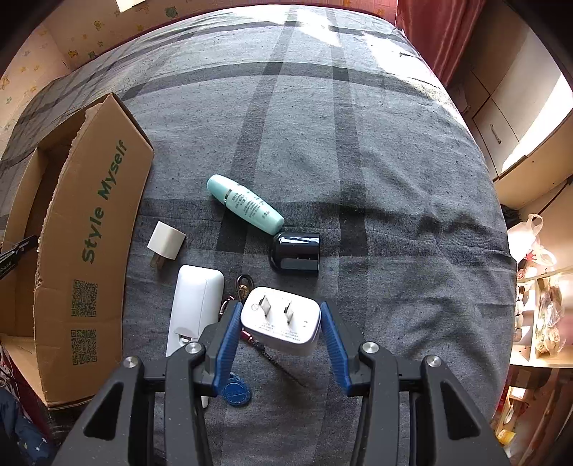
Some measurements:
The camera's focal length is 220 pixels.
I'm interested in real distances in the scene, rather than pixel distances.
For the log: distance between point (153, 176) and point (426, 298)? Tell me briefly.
Approximately 0.333 meters.

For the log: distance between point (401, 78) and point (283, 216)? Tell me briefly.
Approximately 0.375 meters.

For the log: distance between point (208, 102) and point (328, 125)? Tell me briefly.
Approximately 0.181 meters.

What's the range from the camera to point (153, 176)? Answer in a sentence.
I'd say 0.231 meters.

